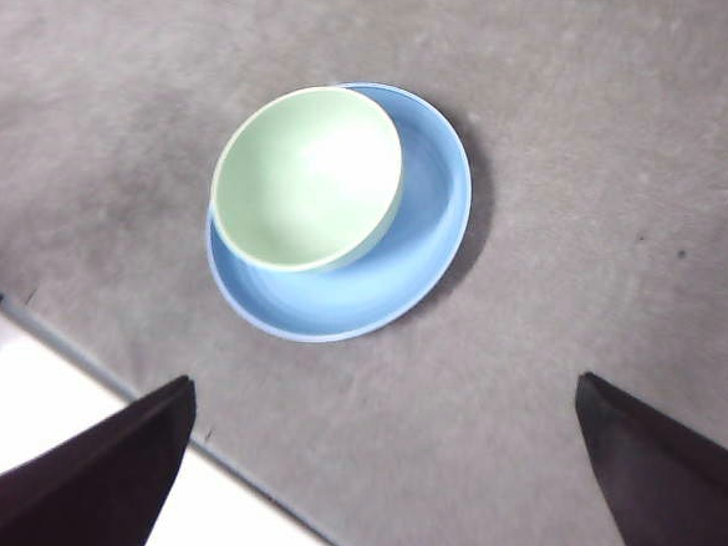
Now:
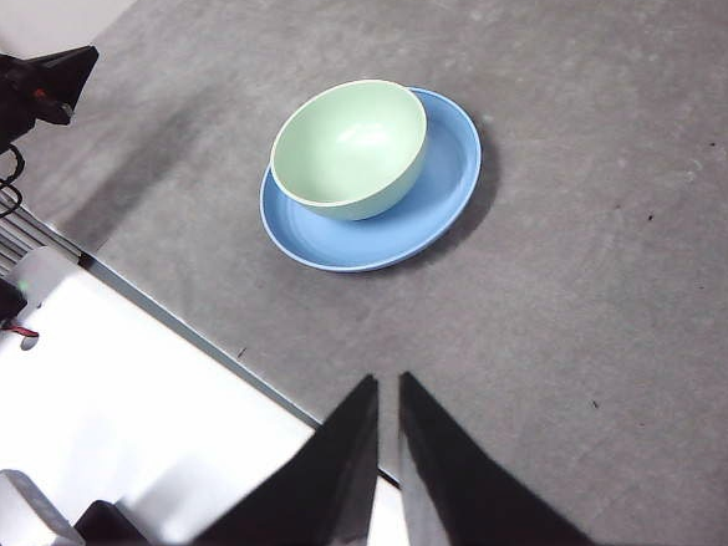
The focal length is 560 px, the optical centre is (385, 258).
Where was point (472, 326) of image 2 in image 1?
[475, 401]
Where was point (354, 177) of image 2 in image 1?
[317, 204]
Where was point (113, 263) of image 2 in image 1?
[48, 318]
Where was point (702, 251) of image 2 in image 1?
out of view
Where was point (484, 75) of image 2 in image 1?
[465, 54]
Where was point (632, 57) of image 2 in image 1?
[648, 26]
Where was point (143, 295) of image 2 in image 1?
[87, 361]
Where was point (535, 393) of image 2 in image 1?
[556, 488]
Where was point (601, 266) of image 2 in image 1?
[625, 321]
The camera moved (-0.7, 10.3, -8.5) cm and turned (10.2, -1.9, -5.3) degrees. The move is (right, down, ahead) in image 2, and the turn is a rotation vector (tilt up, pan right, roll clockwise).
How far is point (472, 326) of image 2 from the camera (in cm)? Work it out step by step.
Match in image 1: (475, 401)
Lens distortion: small
Without the rotation = (475, 401) rotated by (-10.2, 1.9, 5.3) degrees = (481, 524)
Parallax in y = 524 - 326 = 198 px
Pixels from centre = 524 - 258 = 266 px
Depth = (focal length · move down - pixels from centre · move ahead) / parallax = (560 · 10.3 - 266 · (-8.5)) / 198 = (5768 - (-2261)) / 198 = 8029 / 198 = 40.6 cm
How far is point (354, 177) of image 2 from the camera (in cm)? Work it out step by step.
Match in image 1: (317, 204)
Lens distortion: small
Without the rotation = (317, 204) rotated by (-10.2, 1.9, 5.3) degrees = (337, 299)
Parallax in y = 299 - 177 = 122 px
Pixels from centre = 299 - 258 = 41 px
Depth = (focal length · move down - pixels from centre · move ahead) / parallax = (560 · 10.3 - 41 · (-8.5)) / 122 = (5768 - (-348.5)) / 122 = 6116.5 / 122 = 50.1 cm
